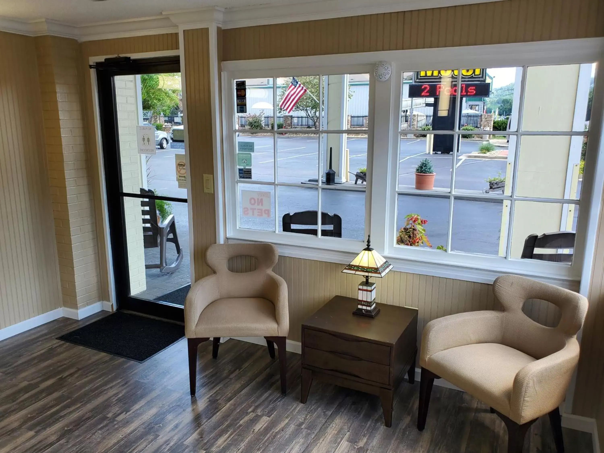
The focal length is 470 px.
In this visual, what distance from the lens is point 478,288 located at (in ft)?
9.41

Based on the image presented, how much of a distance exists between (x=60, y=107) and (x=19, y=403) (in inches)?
87.8

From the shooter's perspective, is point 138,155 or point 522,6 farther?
point 138,155

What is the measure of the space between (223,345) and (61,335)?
134 centimetres

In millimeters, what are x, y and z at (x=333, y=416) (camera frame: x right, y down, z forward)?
(182, 1113, 2768)

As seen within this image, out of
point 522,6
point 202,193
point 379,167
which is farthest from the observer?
point 202,193

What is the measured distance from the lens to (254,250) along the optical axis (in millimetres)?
3359

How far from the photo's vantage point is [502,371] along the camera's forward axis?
232cm

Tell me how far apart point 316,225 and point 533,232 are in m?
1.38

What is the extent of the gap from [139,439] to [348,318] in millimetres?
1340

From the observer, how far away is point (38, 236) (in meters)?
3.93

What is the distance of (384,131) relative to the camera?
296cm

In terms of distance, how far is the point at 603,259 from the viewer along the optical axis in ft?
8.12

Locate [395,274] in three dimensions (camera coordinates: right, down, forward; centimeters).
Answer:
(61, 31, 310)

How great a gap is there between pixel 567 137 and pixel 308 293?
189 cm

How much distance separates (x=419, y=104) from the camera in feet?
9.45

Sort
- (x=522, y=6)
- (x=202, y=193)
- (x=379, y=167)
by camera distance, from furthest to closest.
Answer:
(x=202, y=193) → (x=379, y=167) → (x=522, y=6)

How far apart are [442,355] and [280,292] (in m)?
1.05

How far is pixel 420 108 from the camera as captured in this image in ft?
9.46

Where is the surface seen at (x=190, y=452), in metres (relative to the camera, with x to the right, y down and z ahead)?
(-0.58, 1.18, 2.46)

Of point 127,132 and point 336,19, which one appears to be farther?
point 127,132

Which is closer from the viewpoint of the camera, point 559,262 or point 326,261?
point 559,262

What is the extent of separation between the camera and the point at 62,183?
12.8ft
